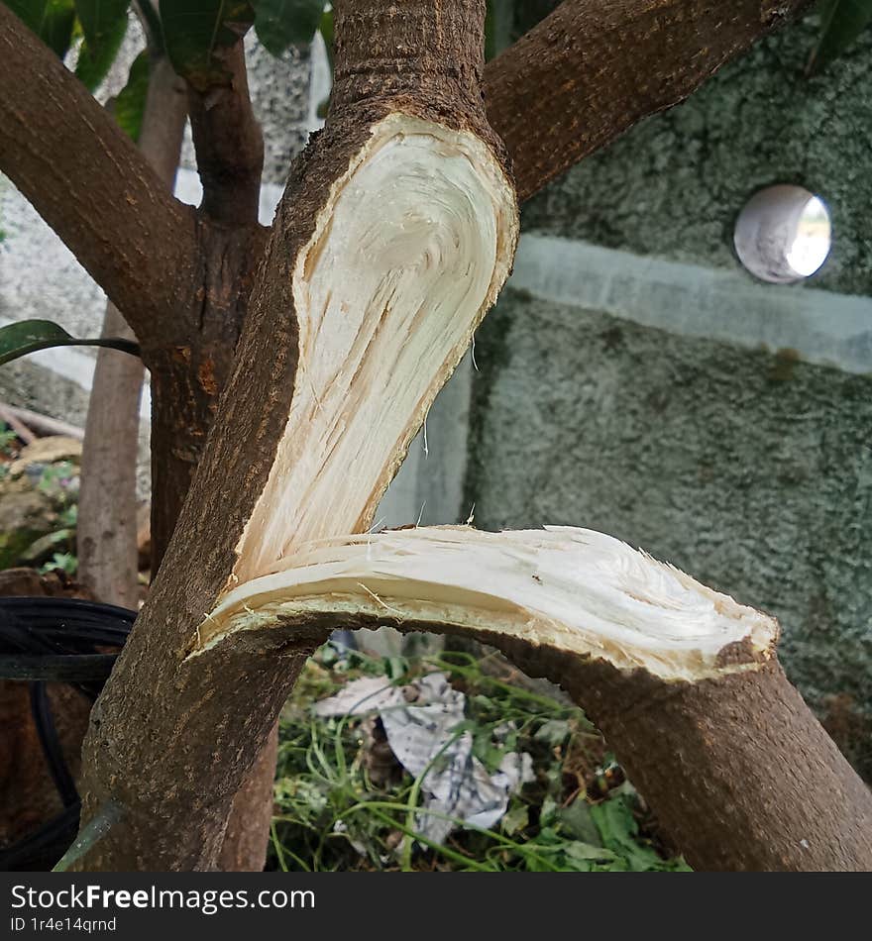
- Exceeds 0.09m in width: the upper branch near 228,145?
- no
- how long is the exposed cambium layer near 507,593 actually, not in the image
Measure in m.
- 0.31m
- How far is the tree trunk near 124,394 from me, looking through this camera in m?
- 1.43m
